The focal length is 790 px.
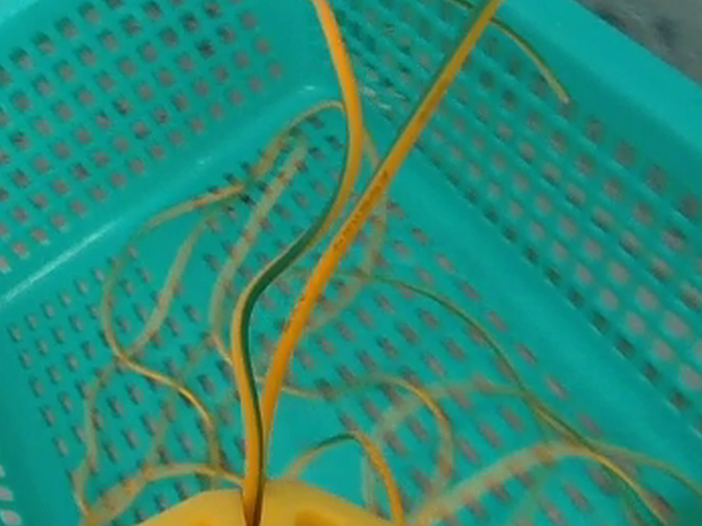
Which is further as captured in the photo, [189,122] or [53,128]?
[189,122]

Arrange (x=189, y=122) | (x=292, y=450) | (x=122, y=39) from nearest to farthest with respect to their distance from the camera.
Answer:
(x=292, y=450) → (x=122, y=39) → (x=189, y=122)

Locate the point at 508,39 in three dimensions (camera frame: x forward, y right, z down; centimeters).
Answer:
(22.4, 4.3, -6.2)

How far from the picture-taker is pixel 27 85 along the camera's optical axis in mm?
292

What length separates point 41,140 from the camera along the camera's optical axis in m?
0.308

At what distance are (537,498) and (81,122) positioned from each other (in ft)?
0.720

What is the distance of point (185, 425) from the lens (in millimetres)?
293

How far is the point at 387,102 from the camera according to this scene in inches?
12.46

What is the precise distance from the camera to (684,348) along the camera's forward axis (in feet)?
0.767

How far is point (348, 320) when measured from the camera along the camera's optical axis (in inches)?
11.84

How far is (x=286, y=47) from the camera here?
338mm

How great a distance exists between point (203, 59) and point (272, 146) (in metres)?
0.048

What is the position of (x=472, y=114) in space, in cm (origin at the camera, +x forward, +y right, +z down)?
(26.5, 3.9, -4.9)

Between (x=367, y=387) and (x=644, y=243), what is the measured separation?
10.8 cm

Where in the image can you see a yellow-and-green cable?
[403,148]

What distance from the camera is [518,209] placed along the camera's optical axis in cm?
27.3

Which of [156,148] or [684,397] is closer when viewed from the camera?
[684,397]

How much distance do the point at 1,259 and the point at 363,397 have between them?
6.71 inches
